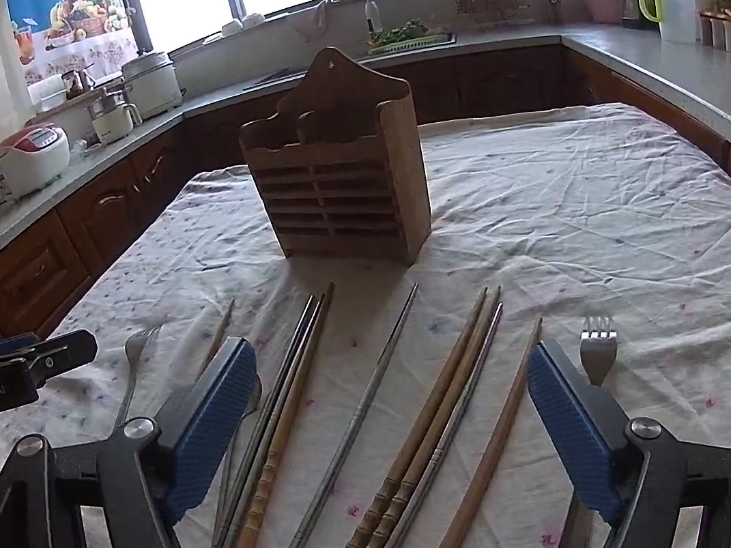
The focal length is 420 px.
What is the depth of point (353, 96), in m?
0.368
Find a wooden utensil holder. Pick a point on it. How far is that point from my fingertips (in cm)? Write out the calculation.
Where the fingertips would meet: at (392, 345), depth ~ 12.9 cm
Wooden utensil holder: at (339, 178), depth ~ 34.4 cm
Ahead = object depth - fingertip depth = 34.4 - 12.9 = 21.5 cm
Right of the fingertips ~ -4.2 cm
Down from the fingertips ~ -7.9 cm
Distance = sqrt(ahead**2 + right**2 + down**2) = sqrt(21.5**2 + (-4.2)**2 + (-7.9)**2) = 23.3 cm
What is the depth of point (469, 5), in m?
1.496
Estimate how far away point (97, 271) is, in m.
1.057
